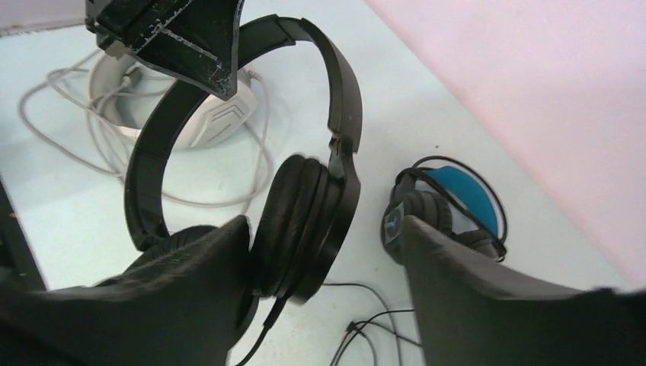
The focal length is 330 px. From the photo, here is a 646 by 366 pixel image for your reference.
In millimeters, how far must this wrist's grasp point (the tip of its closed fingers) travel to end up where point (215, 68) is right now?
129

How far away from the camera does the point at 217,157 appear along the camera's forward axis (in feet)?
1.490

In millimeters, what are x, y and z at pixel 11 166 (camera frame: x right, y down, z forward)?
(-363, -19, 376)

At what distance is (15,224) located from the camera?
352 mm

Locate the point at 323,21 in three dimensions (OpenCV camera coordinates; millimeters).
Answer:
(-5, -329, 665)

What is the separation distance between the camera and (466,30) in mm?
599

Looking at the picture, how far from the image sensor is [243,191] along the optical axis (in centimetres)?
44.0

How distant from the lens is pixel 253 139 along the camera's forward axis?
0.484 metres

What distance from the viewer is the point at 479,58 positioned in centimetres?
60.1

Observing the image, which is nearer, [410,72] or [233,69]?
[233,69]

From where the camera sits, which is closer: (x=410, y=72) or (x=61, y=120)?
(x=61, y=120)

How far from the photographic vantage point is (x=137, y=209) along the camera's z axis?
204 millimetres

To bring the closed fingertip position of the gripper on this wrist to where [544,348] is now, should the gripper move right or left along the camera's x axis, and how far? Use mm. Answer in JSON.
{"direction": "right", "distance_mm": 38}

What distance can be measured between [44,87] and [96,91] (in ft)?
0.307

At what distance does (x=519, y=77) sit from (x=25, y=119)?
2.401ft

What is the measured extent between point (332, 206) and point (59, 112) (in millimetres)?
470

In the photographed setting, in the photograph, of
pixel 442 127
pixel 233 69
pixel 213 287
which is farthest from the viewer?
pixel 442 127

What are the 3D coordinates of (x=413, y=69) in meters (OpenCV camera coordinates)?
(0.179, -0.232, 0.669)

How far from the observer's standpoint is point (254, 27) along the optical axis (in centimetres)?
19.8

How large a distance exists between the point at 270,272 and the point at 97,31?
0.423 feet

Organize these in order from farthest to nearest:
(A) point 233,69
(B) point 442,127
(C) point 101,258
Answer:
(B) point 442,127
(C) point 101,258
(A) point 233,69

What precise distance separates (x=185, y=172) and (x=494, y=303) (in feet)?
1.402

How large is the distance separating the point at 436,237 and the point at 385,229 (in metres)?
0.331

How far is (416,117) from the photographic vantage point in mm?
606

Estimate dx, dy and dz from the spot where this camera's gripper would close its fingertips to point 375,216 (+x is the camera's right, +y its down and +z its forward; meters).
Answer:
(0.074, 0.030, 0.331)

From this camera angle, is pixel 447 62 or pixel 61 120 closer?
pixel 61 120

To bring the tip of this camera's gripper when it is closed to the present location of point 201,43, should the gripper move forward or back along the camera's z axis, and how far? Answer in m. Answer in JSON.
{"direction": "forward", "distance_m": 0.039}
